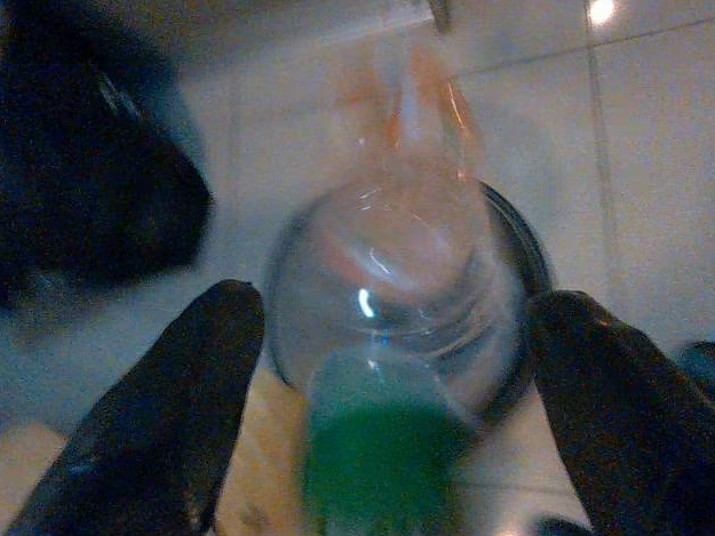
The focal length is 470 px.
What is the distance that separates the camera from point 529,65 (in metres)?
0.61

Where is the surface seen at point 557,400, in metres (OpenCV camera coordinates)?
(0.037, 0.025, 0.087)

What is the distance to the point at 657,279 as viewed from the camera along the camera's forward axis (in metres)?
0.53

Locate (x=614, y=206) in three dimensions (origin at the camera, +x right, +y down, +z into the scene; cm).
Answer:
(30.8, -7.4, 55.4)

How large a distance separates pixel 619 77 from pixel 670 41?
0.07 metres

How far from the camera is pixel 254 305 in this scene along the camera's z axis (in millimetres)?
97

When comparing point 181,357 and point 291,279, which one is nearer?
point 181,357

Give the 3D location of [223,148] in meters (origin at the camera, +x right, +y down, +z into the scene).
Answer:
(-0.229, -0.205, 0.795)

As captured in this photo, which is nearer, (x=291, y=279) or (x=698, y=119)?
(x=291, y=279)

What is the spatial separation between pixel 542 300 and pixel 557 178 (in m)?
0.55

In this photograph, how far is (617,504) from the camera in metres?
0.07

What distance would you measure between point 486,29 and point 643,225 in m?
0.34

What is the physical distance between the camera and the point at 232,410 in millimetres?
81

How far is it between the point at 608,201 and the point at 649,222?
0.165ft

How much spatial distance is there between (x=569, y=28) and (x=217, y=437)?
701 mm

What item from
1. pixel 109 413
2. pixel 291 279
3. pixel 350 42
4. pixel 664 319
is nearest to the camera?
pixel 109 413

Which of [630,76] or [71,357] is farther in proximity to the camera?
[71,357]

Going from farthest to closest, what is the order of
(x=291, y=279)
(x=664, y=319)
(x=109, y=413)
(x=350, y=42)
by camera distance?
(x=350, y=42) > (x=664, y=319) > (x=291, y=279) > (x=109, y=413)

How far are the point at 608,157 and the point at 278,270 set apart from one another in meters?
0.43

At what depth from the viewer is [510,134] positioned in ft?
1.99

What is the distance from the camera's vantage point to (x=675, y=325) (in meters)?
0.51

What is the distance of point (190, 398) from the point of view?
0.211ft

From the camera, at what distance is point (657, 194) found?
1.774 ft
